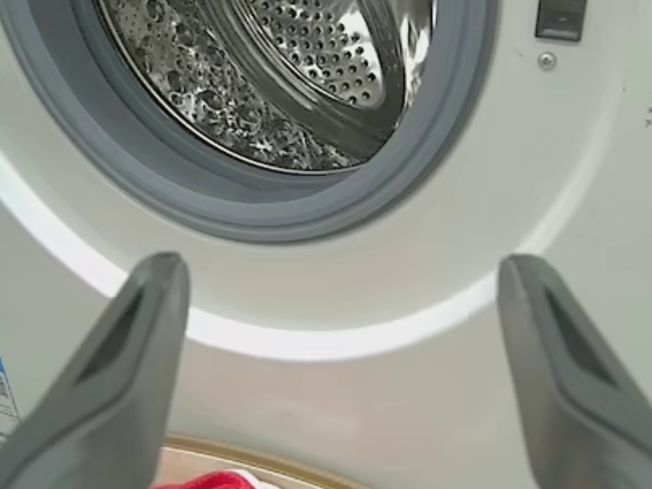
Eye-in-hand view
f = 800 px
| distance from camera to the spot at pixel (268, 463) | 562 millimeters. |
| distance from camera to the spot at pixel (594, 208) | 393 millimeters. |
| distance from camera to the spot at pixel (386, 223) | 470 millimeters. |
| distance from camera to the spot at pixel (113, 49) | 597 millimeters. |
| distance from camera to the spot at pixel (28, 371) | 652 millimeters. |
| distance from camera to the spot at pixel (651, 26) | 347 millimeters. |
